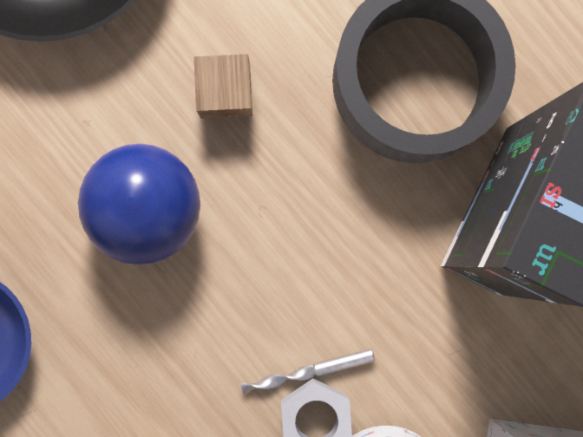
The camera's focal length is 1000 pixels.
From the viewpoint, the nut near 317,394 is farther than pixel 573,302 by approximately 5.6 inches.
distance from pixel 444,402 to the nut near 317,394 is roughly 3.1 inches
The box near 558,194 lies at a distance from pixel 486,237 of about 2.8 inches.
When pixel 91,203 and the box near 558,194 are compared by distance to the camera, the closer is the box near 558,194.
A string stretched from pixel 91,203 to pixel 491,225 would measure 8.1 inches.
